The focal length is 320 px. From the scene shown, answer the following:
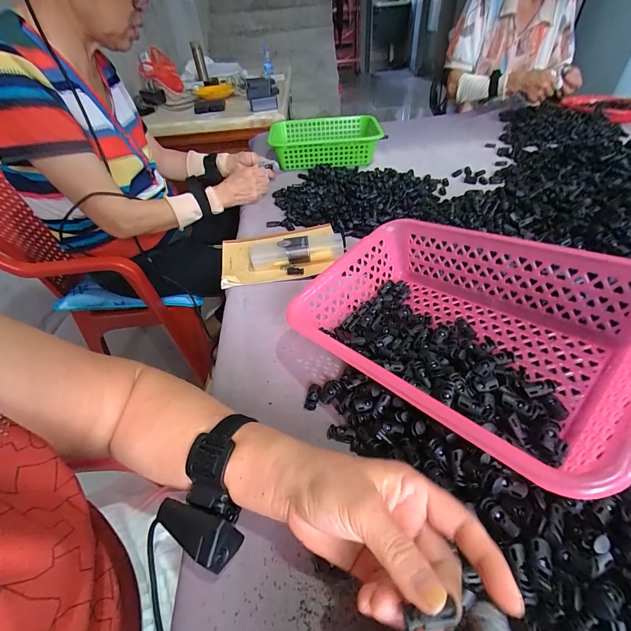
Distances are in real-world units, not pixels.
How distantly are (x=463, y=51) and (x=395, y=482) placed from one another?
1328mm

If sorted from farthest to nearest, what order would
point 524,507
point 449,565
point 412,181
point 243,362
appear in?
point 412,181 > point 243,362 > point 524,507 > point 449,565

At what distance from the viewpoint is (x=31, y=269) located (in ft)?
2.08

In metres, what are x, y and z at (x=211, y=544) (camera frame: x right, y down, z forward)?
(-0.074, 0.163, 0.230)

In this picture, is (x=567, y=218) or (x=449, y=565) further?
(x=567, y=218)

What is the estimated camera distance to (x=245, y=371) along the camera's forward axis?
0.40 m

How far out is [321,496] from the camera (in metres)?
0.20

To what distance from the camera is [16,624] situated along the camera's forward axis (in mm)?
158

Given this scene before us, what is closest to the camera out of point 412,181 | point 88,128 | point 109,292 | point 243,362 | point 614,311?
point 614,311

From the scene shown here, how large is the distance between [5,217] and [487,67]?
1.46 m

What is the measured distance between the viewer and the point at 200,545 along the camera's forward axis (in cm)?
23.1

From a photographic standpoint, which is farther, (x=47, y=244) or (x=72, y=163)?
(x=47, y=244)

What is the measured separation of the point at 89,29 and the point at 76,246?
1.319 feet

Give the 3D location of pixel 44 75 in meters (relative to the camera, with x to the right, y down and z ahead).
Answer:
(-0.439, -0.389, 0.524)

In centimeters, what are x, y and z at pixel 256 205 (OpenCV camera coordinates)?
(-13.9, -25.7, 75.8)

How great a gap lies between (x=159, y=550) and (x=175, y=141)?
1.84 metres

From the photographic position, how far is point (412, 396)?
251 millimetres

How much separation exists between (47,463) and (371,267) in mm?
371

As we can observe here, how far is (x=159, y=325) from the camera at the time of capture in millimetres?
836

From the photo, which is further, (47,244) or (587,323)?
(47,244)

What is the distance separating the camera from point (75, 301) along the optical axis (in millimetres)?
815

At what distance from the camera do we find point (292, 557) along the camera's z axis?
10.24 inches
